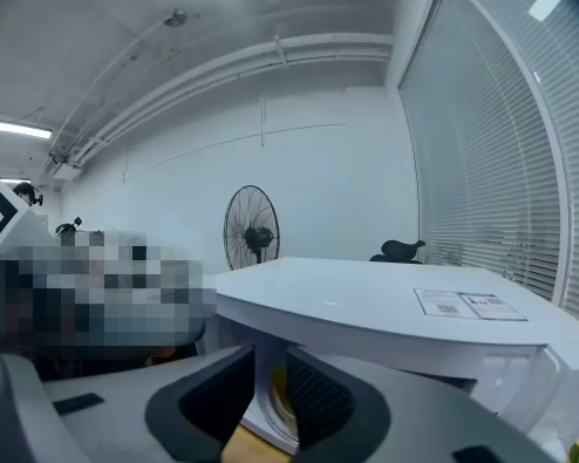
Along the camera's viewing axis, the point at [356, 314] is 0.12 m out.
Along the camera's viewing axis, the point at [429, 185] is 1.11 m out.
Along the camera's viewing axis, the point at [183, 240] is 1.91 m out.
Along the camera's viewing axis, the point at [348, 224] is 1.56 m out.
